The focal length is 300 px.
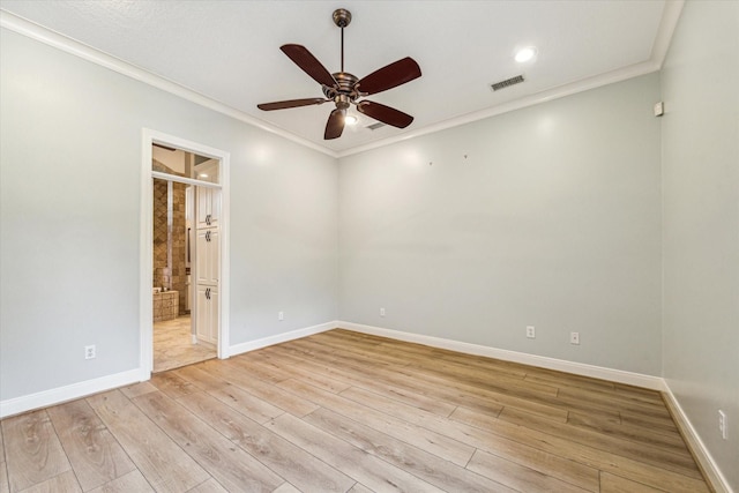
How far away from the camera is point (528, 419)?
225 centimetres

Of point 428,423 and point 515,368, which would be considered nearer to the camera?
point 428,423

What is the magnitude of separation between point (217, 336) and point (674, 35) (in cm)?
532

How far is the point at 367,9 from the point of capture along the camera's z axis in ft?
7.23

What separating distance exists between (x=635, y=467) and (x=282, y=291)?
12.7ft

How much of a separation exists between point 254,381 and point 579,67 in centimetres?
439

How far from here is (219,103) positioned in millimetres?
3566

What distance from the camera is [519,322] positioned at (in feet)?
11.4

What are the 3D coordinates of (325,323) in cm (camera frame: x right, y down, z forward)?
(-74, 129, 499)

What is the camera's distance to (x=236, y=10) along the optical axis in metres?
2.24

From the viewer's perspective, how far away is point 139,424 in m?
2.19

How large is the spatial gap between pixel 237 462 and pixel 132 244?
2280mm

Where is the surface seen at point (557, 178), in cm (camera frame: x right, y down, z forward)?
(204, -74, 327)

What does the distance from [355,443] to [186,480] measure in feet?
3.16

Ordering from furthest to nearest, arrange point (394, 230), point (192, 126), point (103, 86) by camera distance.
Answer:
point (394, 230) > point (192, 126) > point (103, 86)

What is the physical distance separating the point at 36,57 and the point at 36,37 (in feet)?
0.49

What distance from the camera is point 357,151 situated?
5.00m

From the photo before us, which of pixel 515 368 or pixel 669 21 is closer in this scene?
pixel 669 21

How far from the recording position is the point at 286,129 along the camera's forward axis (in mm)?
4324

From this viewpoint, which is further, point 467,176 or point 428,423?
point 467,176

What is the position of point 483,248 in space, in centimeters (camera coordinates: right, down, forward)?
(141, 3, 373)

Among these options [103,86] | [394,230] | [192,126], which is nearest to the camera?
[103,86]

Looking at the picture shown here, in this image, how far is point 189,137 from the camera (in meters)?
3.33
